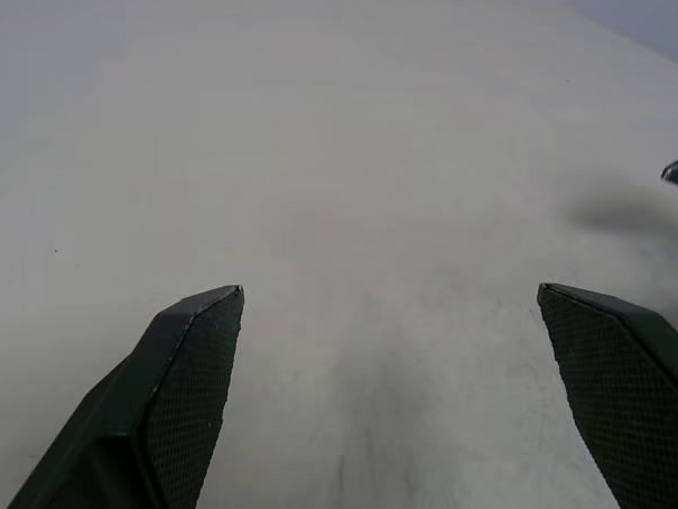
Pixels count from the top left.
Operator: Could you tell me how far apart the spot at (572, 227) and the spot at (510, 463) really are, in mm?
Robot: 158 mm
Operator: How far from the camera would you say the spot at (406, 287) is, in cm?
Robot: 19.5 cm
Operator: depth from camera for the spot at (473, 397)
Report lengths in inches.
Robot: 6.4 in
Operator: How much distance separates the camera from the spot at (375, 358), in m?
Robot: 0.166 m
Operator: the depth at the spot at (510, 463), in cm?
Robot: 14.5 cm
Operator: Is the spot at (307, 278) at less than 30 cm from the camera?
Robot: yes
